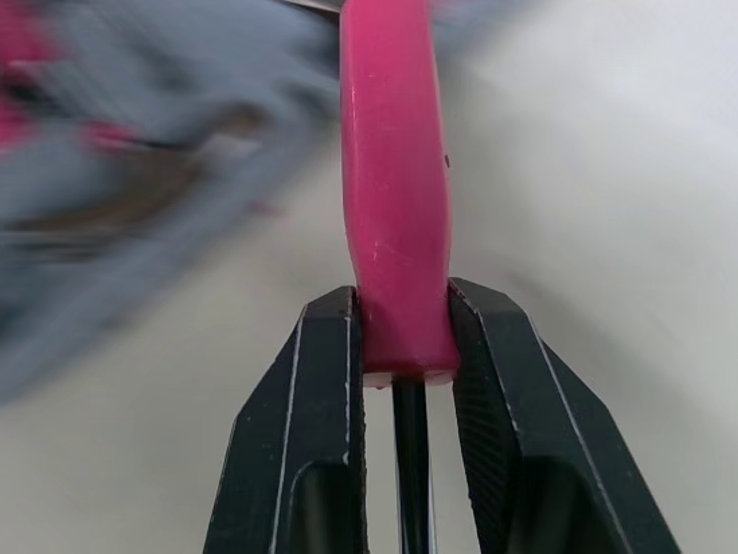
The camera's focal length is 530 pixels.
Of the spot at pixel [558, 283] and the spot at pixel [549, 416], the one in front from the camera's view is the spot at pixel [549, 416].
